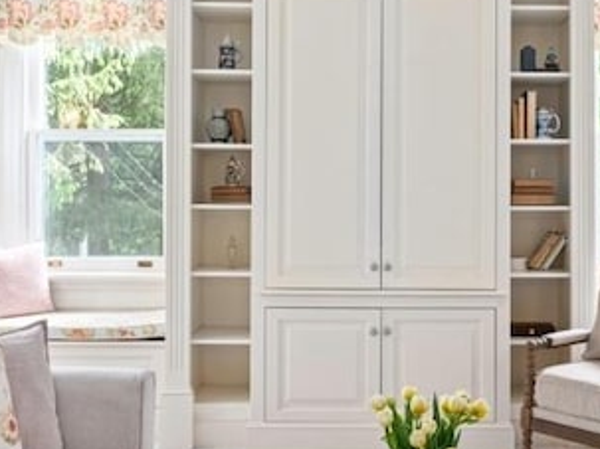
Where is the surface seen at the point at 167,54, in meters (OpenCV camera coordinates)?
(-0.62, -0.81, 4.45)

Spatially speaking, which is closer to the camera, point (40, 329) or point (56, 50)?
point (40, 329)

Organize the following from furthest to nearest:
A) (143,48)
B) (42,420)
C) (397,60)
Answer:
1. (143,48)
2. (397,60)
3. (42,420)

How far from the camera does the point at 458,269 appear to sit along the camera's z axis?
14.0ft

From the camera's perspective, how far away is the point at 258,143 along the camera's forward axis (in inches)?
170

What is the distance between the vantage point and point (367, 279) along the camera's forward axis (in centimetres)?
428

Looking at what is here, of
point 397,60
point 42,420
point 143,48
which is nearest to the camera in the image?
point 42,420

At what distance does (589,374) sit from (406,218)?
110 centimetres

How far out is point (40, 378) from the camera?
2.60 m

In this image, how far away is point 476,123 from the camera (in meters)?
4.26

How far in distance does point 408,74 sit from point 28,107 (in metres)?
2.17

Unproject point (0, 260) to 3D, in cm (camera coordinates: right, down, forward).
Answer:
(-151, 18, 481)

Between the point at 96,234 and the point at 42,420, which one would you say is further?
the point at 96,234

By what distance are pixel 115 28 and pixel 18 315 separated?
1548mm

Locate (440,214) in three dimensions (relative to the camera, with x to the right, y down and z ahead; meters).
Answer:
(0.66, -0.05, 4.27)

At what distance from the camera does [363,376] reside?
4280 millimetres

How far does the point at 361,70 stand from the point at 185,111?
0.86 meters

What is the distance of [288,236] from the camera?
4.32 m

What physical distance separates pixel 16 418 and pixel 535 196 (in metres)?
2.81

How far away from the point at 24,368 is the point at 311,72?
2.19 meters

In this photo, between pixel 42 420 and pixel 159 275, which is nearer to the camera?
pixel 42 420

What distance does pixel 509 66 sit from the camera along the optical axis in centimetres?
432

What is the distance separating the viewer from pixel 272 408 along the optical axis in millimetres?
4316
